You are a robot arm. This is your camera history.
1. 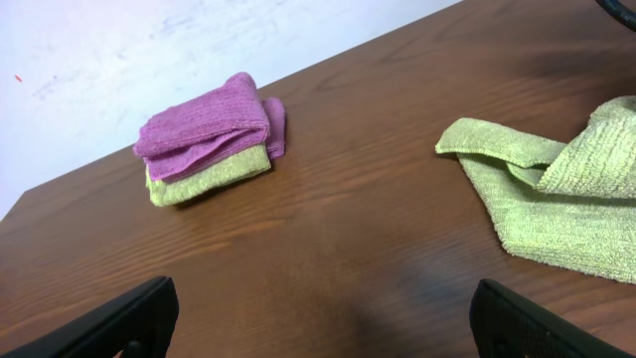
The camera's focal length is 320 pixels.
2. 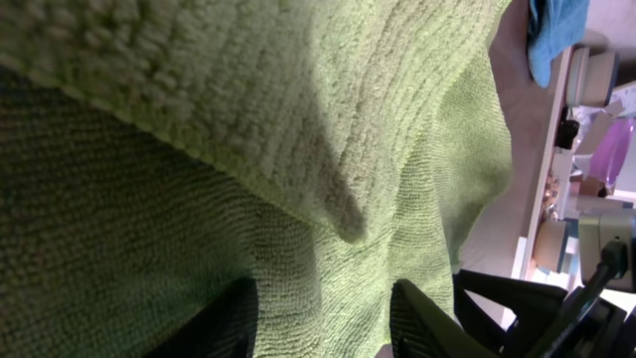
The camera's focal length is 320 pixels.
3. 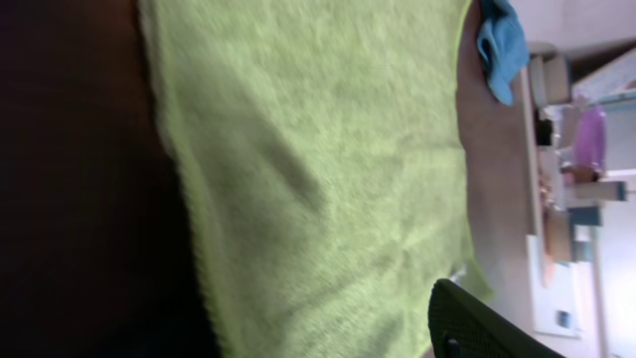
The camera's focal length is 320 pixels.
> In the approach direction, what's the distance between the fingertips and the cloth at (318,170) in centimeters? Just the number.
5.3
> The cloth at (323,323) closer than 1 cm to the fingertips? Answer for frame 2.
No
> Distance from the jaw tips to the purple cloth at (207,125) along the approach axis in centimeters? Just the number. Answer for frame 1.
27.4
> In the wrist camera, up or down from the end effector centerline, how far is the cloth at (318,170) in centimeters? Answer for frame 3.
up: 1.6
